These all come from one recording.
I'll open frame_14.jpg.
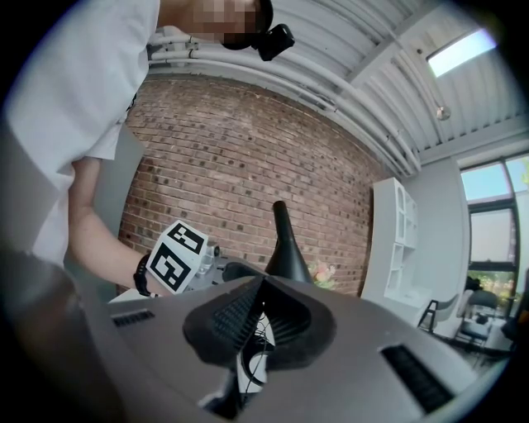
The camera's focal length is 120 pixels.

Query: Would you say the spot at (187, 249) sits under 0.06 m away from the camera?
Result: no
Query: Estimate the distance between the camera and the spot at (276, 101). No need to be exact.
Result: 0.99 m
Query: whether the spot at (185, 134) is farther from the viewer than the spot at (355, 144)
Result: no
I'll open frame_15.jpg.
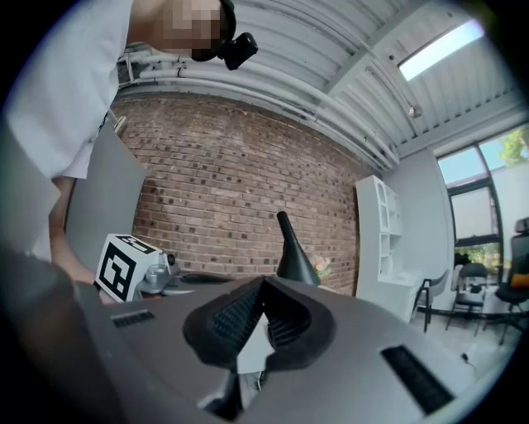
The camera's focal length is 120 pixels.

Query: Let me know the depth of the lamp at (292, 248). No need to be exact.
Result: 0.42 m
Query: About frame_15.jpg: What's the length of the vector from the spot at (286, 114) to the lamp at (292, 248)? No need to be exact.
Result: 1.54 m
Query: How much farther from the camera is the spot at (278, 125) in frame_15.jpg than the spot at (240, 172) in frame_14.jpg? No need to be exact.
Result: 0.38 m
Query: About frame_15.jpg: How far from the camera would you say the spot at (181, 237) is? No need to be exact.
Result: 0.73 m
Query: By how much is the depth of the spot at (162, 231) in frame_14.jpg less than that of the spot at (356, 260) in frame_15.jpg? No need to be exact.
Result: 0.65 m
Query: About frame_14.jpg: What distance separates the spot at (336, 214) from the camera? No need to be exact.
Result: 1.02 m
